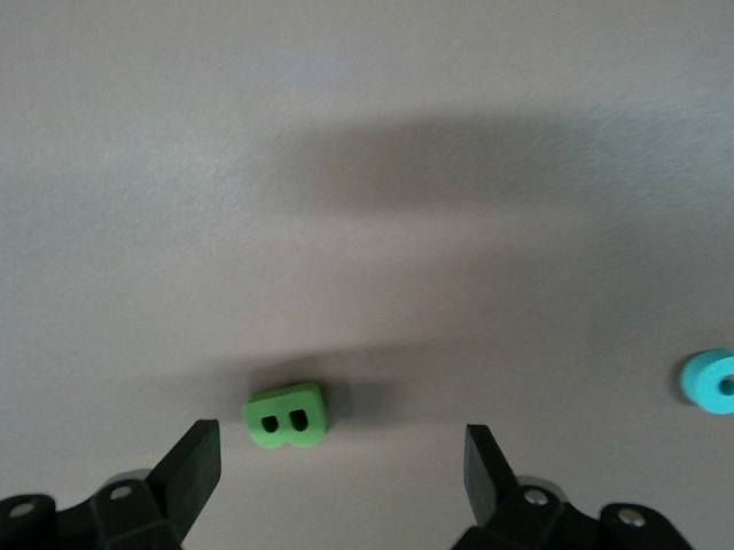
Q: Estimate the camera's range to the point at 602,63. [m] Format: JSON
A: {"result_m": 0.154}
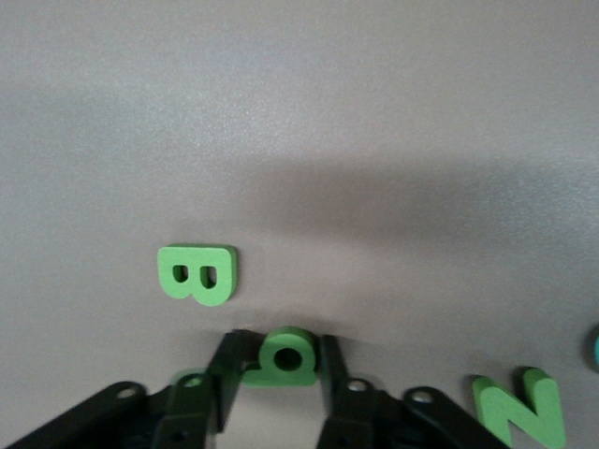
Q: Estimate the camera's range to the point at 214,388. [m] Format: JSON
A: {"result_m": 0.123}
